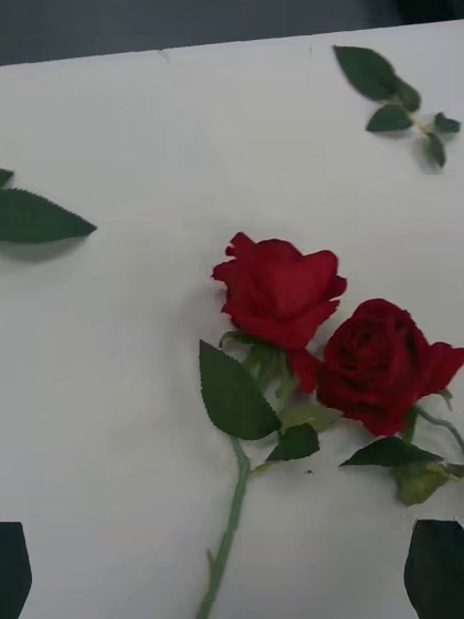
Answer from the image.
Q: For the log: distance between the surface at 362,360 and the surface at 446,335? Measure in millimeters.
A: 139 millimetres
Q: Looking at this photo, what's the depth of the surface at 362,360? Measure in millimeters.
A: 279 millimetres
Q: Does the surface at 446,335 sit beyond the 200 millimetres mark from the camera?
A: yes
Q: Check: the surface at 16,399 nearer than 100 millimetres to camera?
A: no
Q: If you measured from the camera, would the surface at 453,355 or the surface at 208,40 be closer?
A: the surface at 453,355
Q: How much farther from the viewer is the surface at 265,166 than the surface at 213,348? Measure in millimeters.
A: 94 millimetres
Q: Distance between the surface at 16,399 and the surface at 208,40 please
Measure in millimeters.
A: 1509 millimetres
